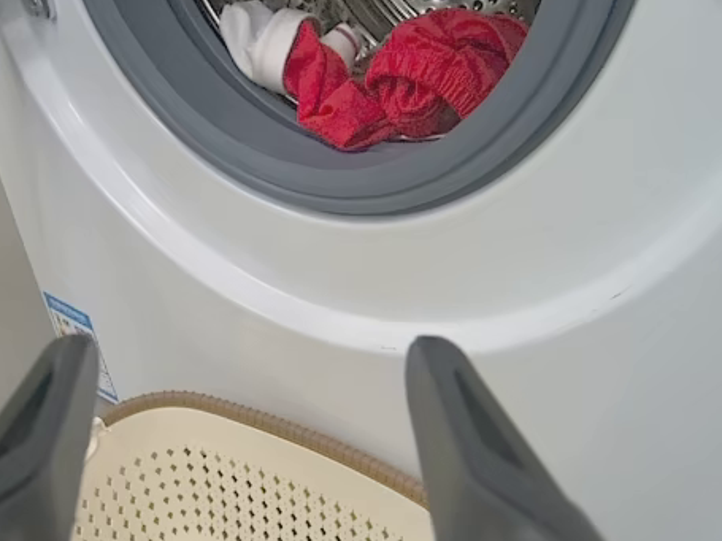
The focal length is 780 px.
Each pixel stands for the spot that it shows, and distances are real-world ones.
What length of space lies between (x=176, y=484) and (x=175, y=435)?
0.05m

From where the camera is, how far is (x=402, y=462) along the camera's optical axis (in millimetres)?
482

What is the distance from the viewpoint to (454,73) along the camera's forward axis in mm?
438

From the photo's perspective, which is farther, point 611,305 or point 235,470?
point 235,470

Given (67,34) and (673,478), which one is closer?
(673,478)

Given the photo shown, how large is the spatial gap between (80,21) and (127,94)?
5.4cm

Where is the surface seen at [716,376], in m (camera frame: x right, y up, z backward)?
(0.137, -0.042, -0.334)

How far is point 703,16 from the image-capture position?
0.28m

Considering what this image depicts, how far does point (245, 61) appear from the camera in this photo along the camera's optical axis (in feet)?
1.58

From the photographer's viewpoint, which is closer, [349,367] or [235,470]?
[349,367]

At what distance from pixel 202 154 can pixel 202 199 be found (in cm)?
3.3

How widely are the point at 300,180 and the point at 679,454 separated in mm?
221

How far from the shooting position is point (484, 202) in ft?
1.22

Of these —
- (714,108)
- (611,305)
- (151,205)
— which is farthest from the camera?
(151,205)

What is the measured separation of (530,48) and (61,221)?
38.1cm

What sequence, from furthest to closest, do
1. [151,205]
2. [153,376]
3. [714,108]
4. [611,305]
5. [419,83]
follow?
[153,376] > [151,205] > [419,83] > [611,305] > [714,108]

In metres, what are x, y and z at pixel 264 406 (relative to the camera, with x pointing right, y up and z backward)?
(-0.068, -0.096, -0.535)

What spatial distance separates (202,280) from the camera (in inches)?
19.49

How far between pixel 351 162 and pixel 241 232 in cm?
9.3

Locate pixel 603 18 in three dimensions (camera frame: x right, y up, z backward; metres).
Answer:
(0.086, 0.091, -0.295)

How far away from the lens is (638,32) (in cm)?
29.5

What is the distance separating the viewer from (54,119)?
491 mm

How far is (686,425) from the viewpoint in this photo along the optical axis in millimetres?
354
